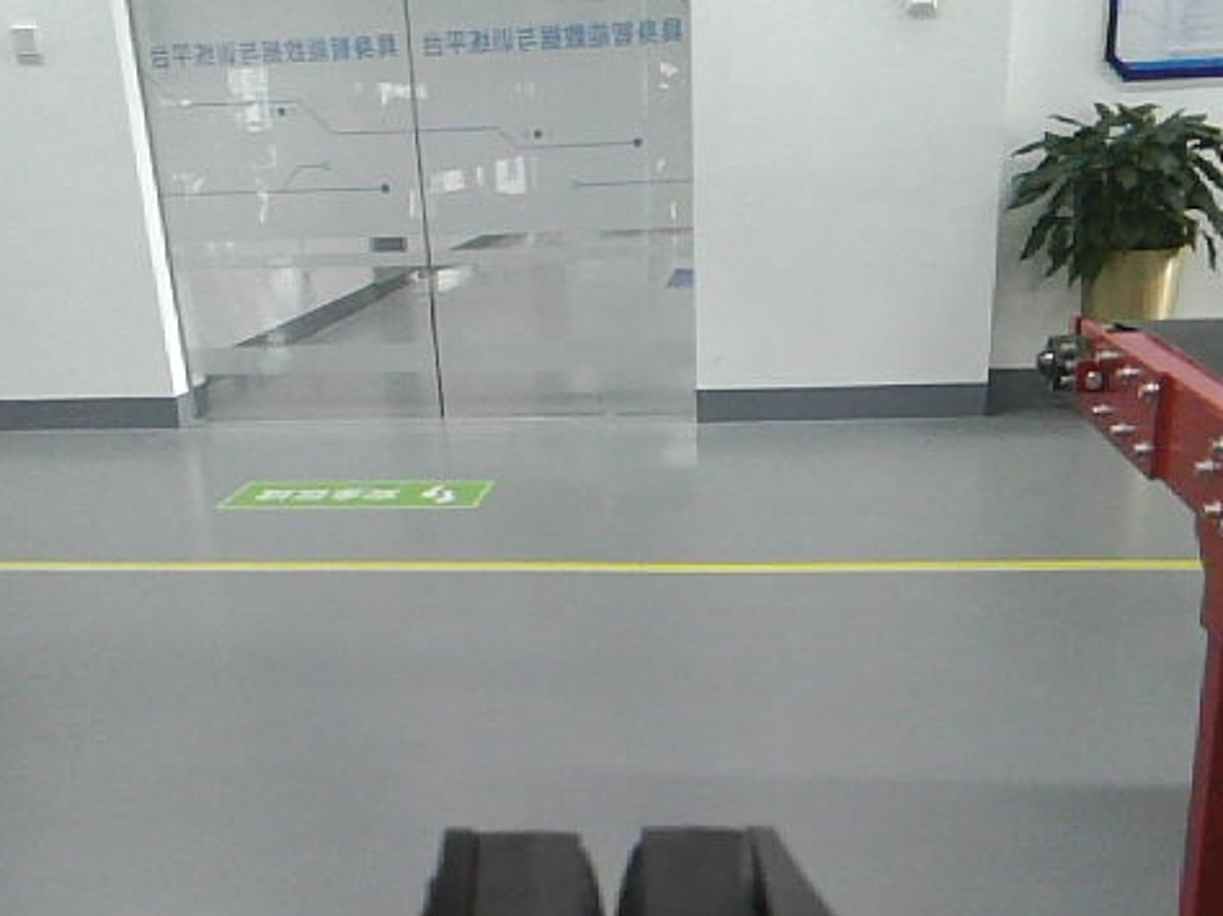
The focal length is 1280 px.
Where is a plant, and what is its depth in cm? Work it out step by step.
Pixel: (1126, 181)
Edges: (1130, 107), (1130, 248)
Span in pixels = 248 - 107 = 141 px
Actual span: about 42.6 cm
Distance = focal length * actual span / span in pixels = 1280 * 42.6 / 141 = 386.7 cm
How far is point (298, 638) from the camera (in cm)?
258.8
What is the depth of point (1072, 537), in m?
2.94
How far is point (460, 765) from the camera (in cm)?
206.0
